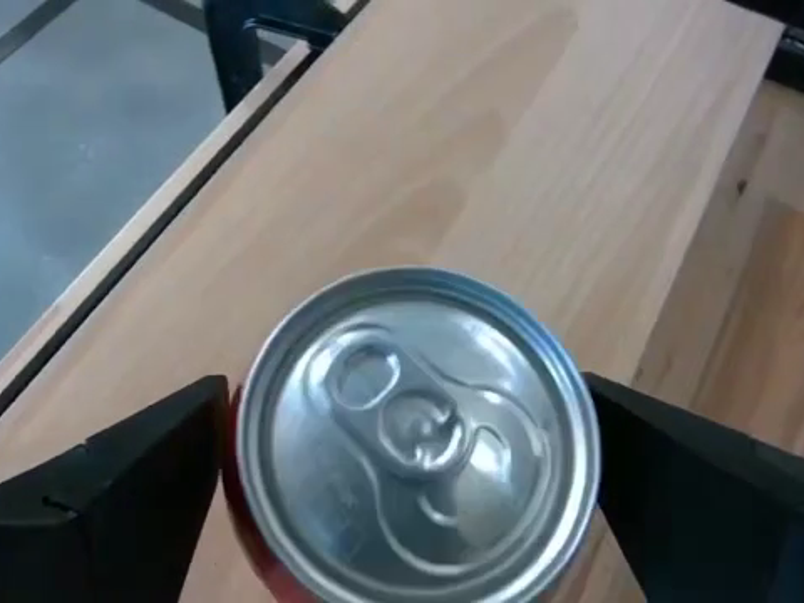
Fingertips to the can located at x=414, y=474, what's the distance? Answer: The fingertips are 3.1 centimetres from the can located at x=414, y=474.
